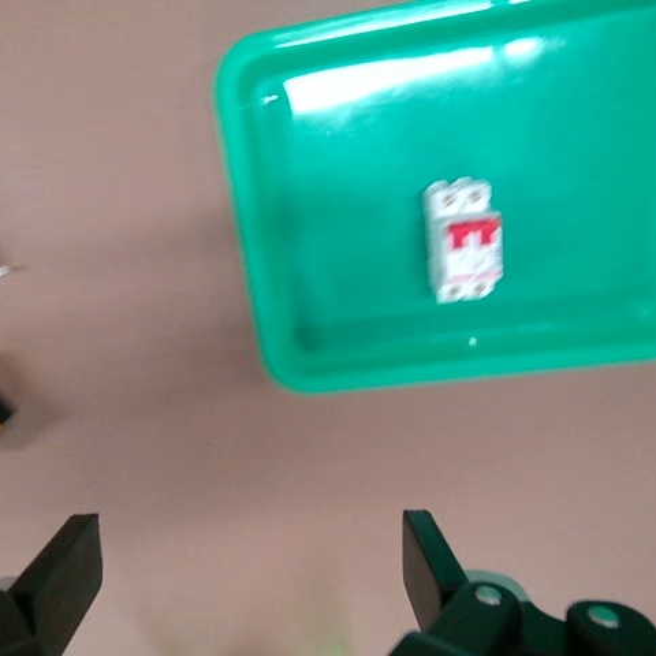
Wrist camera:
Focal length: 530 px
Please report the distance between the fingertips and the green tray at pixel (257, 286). 10.2 inches
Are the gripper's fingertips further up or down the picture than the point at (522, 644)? up
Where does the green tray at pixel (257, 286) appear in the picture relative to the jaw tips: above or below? above
